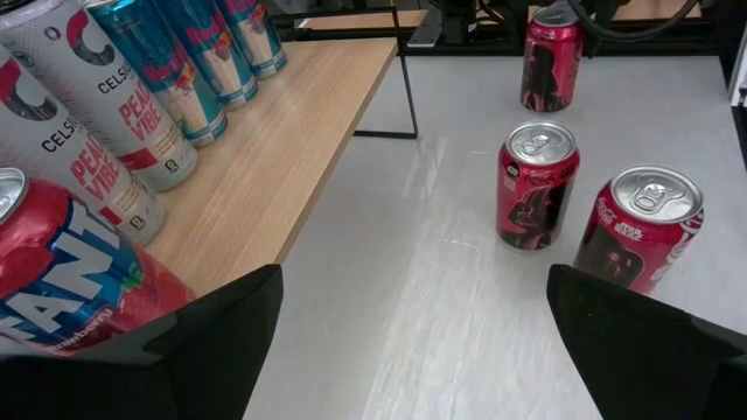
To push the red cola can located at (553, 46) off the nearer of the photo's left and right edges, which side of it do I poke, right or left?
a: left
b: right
a

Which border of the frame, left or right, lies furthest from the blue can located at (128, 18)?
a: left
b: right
b

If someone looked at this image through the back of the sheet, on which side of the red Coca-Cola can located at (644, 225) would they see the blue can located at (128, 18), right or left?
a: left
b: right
b

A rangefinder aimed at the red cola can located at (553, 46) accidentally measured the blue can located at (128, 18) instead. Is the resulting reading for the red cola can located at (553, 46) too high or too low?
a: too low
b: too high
a

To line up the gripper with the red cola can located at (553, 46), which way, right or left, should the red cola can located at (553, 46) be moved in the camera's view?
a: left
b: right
a

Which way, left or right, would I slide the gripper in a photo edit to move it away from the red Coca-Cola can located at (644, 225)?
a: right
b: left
b

